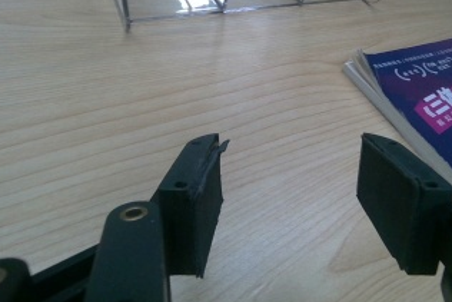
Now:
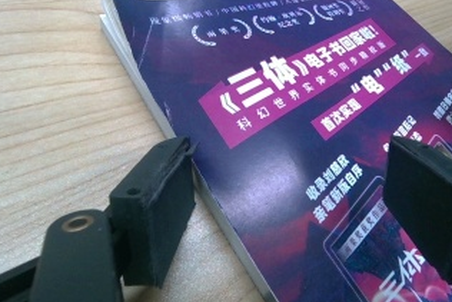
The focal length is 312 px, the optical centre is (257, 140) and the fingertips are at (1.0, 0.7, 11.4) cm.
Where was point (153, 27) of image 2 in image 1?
[377, 70]
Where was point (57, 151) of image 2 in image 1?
[345, 134]
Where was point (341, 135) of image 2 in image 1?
out of view
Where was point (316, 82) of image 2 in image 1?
out of view
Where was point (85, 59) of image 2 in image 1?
[338, 88]
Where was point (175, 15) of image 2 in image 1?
[383, 62]
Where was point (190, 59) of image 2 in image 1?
[401, 87]
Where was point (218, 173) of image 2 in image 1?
[436, 146]
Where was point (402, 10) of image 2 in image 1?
out of view
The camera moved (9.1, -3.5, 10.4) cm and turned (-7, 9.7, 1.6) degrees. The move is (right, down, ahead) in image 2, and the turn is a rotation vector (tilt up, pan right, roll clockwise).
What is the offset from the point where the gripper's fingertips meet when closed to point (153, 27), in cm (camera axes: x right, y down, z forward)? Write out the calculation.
In image 1: (377, 70)
Lens distortion: small
With the camera's turn undone = (377, 70) rotated by (7, -9.7, -1.6) degrees = (320, 30)
Parallax in x = 320 - 153 = 167 px
Pixels from centre = 320 - 257 = 63 px
Depth = (focal length × move right - pixels from centre × move ahead) / parallax = (312 × 9.1 - 63 × 10.4) / 167 = (2839.2 - 655.2) / 167 = 2184 / 167 = 13.1 cm
Right of the camera = (x - centre x) × depth / focal length = (153 - 257) × 13.1 / 312 = -4.4 cm
Down from the camera = (y - centre y) × depth / focal length = (27 - 140) × 13.1 / 312 = -4.7 cm
Offset = (right, down, depth) - fingertips = (-4.4, -4.7, 13.1) - (1.0, 0.7, 11.4) = (-5.4, -5.4, 1.7) cm
Between the fingers? no
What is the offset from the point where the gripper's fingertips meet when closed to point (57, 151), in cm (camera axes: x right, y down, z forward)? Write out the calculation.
In image 1: (345, 134)
Lens distortion: small
With the camera's turn undone = (345, 134) rotated by (7, -9.7, -1.6) degrees = (290, 95)
Parallax in x = 290 - 57 = 233 px
Pixels from centre = 290 - 257 = 33 px
Depth = (focal length × move right - pixels from centre × move ahead) / parallax = (312 × 9.1 - 33 × 10.4) / 233 = (2839.2 - 343.2) / 233 = 2496 / 233 = 10.7 cm
Right of the camera = (x - centre x) × depth / focal length = (57 - 257) × 10.7 / 312 = -6.9 cm
Down from the camera = (y - centre y) × depth / focal length = (151 - 140) × 10.7 / 312 = 0.4 cm
Offset = (right, down, depth) - fingertips = (-6.9, 0.4, 10.7) - (1.0, 0.7, 11.4) = (-7.9, -0.3, -0.7) cm
Between the fingers? no
